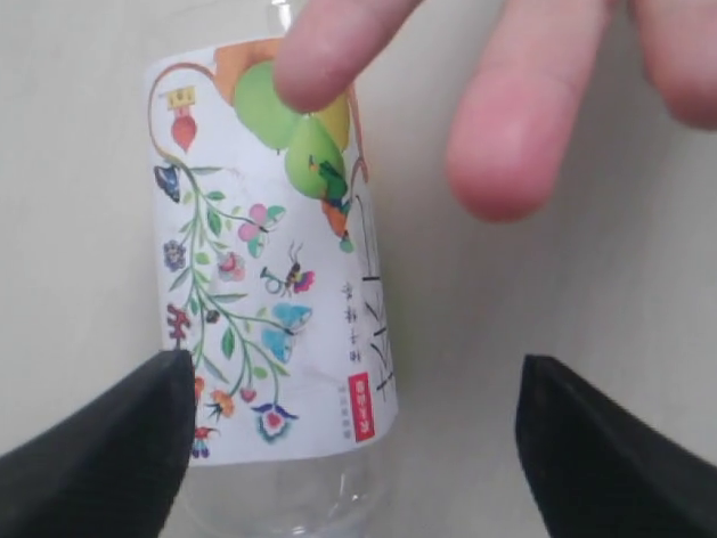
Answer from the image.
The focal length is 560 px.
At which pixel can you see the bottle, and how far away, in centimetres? (280, 292), 14.5 cm
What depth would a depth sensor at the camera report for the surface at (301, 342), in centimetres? 14.4 cm
